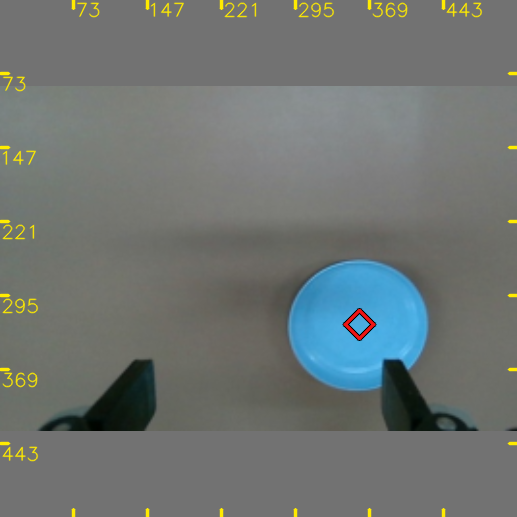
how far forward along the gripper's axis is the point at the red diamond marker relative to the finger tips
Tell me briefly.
15.6 inches.
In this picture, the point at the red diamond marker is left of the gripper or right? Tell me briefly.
Right for the point at the red diamond marker.
